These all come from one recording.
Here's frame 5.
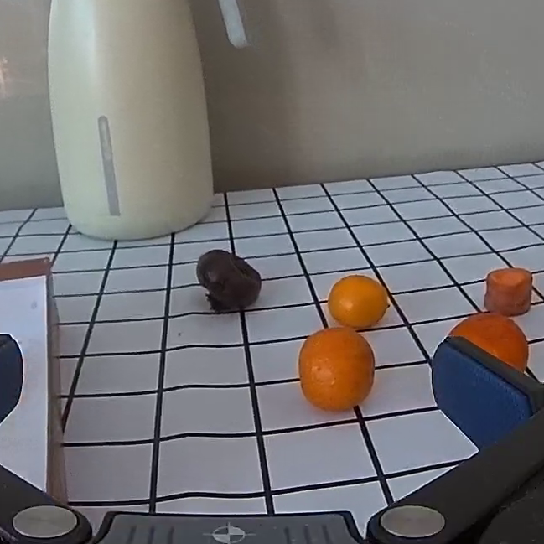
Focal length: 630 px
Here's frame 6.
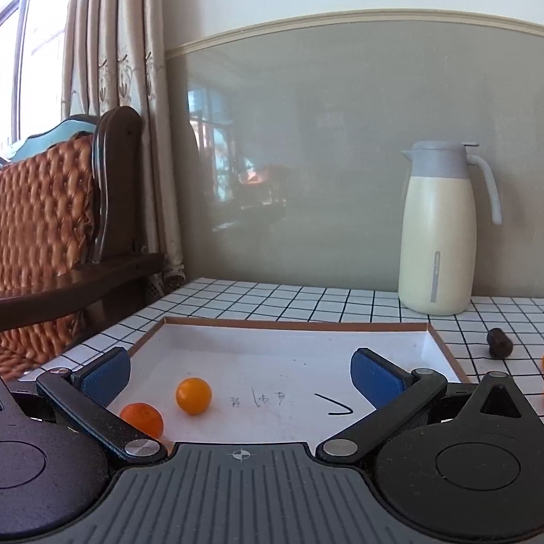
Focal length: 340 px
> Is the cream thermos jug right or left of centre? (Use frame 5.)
left
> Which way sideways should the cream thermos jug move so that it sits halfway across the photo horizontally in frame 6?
left
